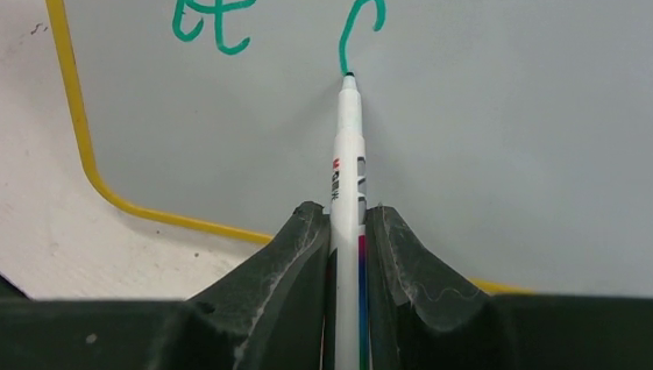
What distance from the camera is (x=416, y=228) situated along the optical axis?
0.211 m

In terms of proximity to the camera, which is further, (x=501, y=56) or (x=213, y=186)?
(x=213, y=186)

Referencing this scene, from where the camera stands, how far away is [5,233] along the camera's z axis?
26.1 cm

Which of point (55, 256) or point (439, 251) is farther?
point (55, 256)

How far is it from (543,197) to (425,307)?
13.4 cm

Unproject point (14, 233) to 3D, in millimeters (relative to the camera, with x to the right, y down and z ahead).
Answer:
(-155, 24, 261)

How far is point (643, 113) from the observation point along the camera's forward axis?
160 millimetres

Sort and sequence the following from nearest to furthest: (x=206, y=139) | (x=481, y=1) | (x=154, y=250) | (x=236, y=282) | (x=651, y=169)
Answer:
1. (x=236, y=282)
2. (x=481, y=1)
3. (x=651, y=169)
4. (x=206, y=139)
5. (x=154, y=250)

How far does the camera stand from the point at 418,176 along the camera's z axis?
0.194m

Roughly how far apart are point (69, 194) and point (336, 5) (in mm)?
182

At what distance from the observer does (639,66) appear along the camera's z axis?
0.151m

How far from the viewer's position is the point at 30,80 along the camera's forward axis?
0.284 m

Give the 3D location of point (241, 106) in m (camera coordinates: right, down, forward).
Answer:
(-0.032, -0.030, 0.191)

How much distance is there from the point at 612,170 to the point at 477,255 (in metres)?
0.064

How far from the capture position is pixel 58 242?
259 mm

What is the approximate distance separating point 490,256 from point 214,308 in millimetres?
164

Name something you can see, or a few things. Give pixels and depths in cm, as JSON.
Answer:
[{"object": "green hook stroke", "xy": [349, 20], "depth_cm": 16.2}]

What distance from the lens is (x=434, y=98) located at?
17.3 centimetres
